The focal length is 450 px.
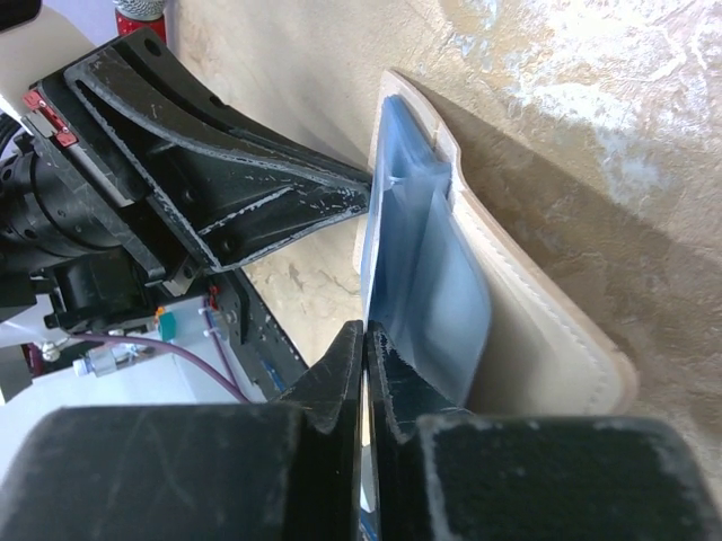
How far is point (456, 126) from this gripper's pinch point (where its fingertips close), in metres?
0.08

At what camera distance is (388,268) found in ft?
0.53

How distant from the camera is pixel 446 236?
0.470ft

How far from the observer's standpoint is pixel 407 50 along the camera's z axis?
169mm

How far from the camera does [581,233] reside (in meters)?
0.13

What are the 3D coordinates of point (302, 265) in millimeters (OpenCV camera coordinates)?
(-46, -8, 303)

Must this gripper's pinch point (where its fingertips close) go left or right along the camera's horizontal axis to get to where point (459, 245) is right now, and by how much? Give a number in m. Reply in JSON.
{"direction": "right", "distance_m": 0.029}

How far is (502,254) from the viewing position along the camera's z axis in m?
0.12

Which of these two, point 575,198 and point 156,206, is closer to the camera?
point 575,198

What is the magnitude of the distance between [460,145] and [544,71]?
0.04 metres

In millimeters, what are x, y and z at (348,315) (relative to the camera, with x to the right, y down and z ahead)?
(-13, 23, 269)

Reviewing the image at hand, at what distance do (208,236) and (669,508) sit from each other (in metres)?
0.20

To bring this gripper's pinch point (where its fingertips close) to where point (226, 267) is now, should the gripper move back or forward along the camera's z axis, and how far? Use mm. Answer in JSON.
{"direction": "forward", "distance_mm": 58}

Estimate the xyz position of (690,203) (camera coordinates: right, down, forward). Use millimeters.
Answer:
(78, -18, 106)

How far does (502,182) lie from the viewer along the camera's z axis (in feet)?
0.49

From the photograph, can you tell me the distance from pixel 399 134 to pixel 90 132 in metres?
0.11

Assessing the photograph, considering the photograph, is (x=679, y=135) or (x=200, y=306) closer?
(x=679, y=135)

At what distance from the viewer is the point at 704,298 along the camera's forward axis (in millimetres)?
109

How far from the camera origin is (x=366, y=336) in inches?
4.96

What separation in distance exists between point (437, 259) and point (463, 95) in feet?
0.19

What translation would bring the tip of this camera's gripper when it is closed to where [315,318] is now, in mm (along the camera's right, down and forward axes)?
(-37, 11, 160)

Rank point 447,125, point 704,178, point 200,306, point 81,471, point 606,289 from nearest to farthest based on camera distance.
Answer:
1. point 81,471
2. point 704,178
3. point 606,289
4. point 447,125
5. point 200,306

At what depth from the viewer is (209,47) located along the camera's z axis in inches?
13.34

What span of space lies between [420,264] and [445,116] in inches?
2.20

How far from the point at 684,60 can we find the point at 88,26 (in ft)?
1.48

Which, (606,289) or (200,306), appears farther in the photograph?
(200,306)

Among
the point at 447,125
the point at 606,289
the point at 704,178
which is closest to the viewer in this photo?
the point at 704,178
